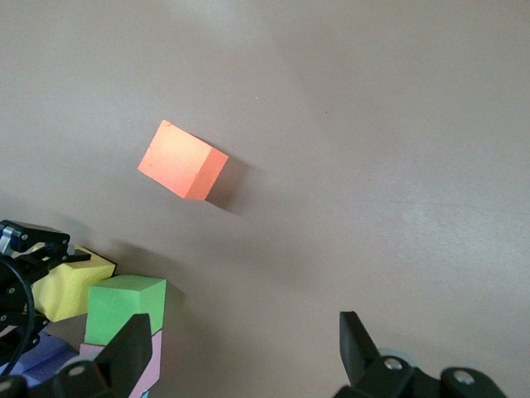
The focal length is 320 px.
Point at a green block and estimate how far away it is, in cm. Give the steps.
Location: (122, 296)
Edges: (88, 307), (162, 314)
Size in pixels = sqrt((162 - 88)^2 + (314 - 307)^2) = 74 px
Physical size: about 7.9 cm
Depth = focal length * physical size / size in pixels = 320 * 7.9 / 74 = 34.2 cm
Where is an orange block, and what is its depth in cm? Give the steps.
Location: (179, 161)
Edges: (150, 145), (214, 181)
Size in pixels = sqrt((214 - 150)^2 + (181 - 145)^2) = 73 px
Physical size: about 7.7 cm
Depth = focal length * physical size / size in pixels = 320 * 7.7 / 73 = 33.8 cm
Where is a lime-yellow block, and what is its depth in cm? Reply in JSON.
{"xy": [61, 292], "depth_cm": 31.9}
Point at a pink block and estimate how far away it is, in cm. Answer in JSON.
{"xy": [150, 376], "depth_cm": 35.6}
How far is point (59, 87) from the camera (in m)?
0.421
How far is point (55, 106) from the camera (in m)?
0.421
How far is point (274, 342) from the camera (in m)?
0.358
